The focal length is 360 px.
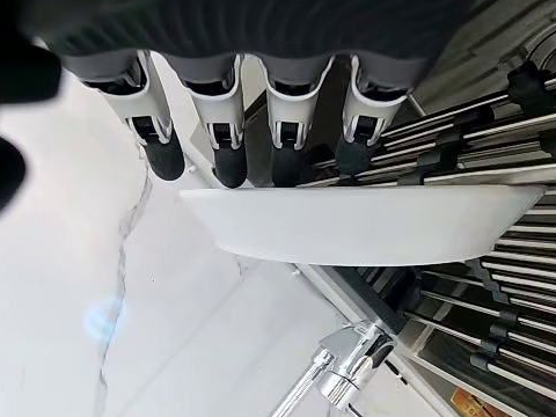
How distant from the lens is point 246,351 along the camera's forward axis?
1.699 ft

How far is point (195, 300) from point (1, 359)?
0.23 meters

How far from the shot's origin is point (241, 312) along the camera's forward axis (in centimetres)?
50.7

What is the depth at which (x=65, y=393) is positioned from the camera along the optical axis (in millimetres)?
441

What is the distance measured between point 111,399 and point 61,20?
52.0 cm

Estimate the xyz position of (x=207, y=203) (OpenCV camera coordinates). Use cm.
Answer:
(-2.5, -0.2, 12.8)

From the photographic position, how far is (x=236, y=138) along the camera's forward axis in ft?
0.40

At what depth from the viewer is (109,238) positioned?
436 mm

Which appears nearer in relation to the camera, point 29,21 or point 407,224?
point 29,21

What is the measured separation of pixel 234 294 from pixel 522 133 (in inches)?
16.58

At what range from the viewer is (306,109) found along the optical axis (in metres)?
0.10

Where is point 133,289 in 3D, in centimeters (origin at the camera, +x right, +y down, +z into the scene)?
(-18.1, 10.1, 45.4)

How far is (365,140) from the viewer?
112 mm

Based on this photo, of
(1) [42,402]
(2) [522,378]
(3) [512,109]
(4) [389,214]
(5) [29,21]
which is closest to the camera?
(5) [29,21]

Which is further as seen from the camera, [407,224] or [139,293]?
[139,293]

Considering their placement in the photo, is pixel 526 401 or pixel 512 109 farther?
pixel 526 401

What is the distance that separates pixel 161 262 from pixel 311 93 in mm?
408

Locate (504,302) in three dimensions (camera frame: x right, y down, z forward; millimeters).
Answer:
(183, 76, 303)

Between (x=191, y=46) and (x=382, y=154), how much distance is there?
0.19m

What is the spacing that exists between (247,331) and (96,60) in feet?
1.58

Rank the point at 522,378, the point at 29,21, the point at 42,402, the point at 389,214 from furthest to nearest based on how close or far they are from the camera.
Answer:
the point at 42,402 → the point at 522,378 → the point at 389,214 → the point at 29,21

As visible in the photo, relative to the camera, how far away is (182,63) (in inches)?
3.10

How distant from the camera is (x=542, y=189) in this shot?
12.2 cm
